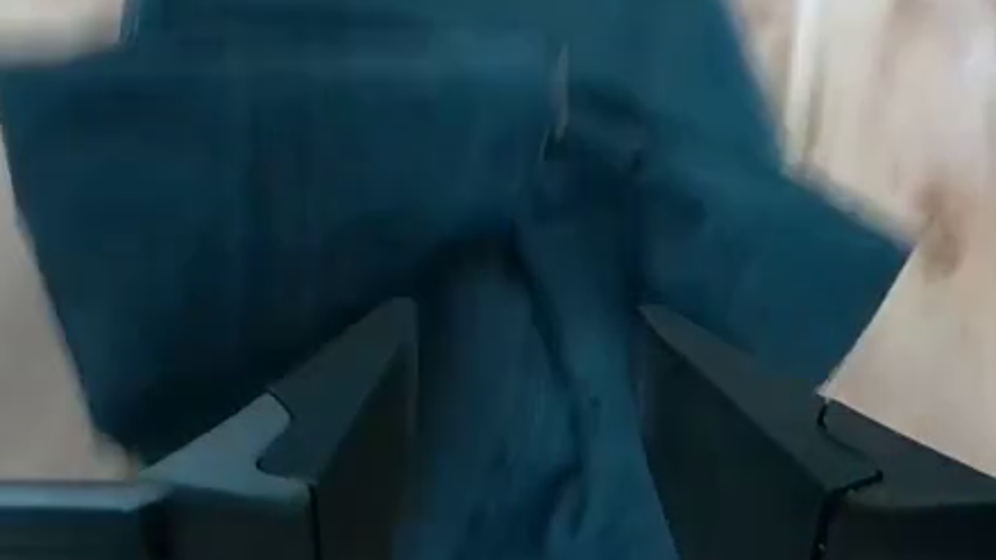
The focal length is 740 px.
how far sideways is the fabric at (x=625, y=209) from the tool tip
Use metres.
Right 0.029 m.
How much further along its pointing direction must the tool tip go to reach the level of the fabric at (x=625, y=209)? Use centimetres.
Roughly 7.9 cm.
